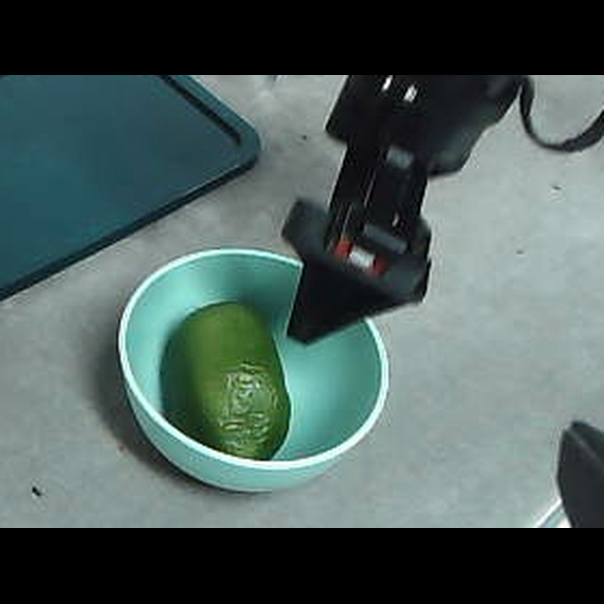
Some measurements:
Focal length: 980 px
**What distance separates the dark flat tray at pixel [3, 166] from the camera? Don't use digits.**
Fifty-five centimetres.

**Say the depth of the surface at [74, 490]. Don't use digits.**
Forty-three centimetres.

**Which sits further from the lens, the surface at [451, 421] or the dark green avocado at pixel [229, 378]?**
The surface at [451, 421].

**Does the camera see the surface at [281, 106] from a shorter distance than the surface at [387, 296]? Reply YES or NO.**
NO.

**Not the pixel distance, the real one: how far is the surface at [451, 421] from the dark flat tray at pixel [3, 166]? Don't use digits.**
Twenty-eight centimetres.

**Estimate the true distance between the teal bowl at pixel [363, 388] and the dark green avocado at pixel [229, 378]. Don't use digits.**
Six centimetres.

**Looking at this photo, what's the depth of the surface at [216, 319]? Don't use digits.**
Forty-five centimetres.

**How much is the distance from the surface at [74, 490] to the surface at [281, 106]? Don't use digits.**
Thirty-one centimetres.

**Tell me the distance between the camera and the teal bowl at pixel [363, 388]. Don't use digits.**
Forty-five centimetres.

